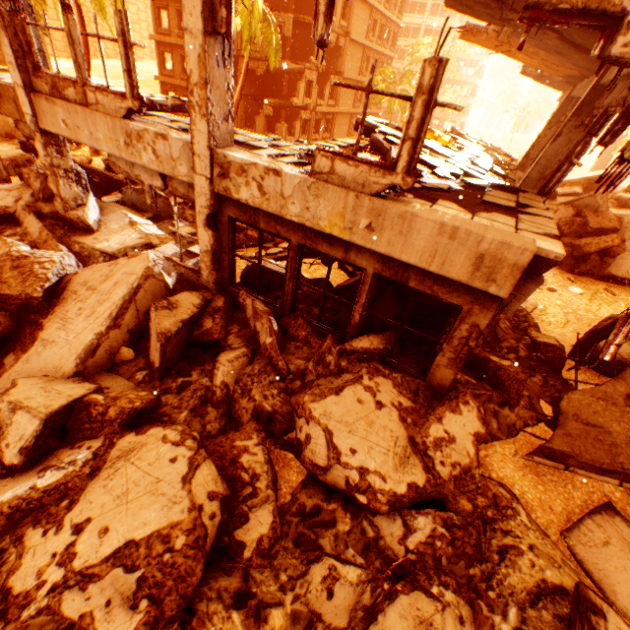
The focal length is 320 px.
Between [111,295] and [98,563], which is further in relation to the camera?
[111,295]

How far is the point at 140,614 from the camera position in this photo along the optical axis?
2529 millimetres

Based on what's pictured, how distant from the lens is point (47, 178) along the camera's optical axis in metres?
8.23

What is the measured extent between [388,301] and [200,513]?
478cm

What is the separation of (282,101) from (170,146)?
1159 inches

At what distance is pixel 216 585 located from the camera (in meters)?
3.01

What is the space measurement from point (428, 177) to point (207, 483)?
634 centimetres

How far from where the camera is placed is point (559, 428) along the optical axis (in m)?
4.62

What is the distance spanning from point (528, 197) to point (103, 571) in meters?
7.88

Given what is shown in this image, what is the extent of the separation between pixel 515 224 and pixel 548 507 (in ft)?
13.3

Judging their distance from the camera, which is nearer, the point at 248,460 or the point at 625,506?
the point at 248,460

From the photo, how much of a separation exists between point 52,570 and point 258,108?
36618mm

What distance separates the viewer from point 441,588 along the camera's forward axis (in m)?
3.28

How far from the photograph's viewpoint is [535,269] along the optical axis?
3863 mm

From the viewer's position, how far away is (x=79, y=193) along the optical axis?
26.8ft

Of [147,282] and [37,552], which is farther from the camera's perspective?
[147,282]

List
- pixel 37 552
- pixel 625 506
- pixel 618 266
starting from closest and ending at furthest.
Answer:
pixel 37 552
pixel 625 506
pixel 618 266

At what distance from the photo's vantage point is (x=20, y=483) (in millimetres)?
3555

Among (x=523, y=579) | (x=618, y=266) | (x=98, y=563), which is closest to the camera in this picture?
(x=98, y=563)

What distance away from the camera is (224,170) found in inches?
202

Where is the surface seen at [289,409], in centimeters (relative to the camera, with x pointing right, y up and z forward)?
(-39, -147, 487)

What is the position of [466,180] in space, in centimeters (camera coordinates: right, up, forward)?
(301, 267, 627)

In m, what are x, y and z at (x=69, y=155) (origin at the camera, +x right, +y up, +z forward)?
(-5.96, 3.88, 7.64)
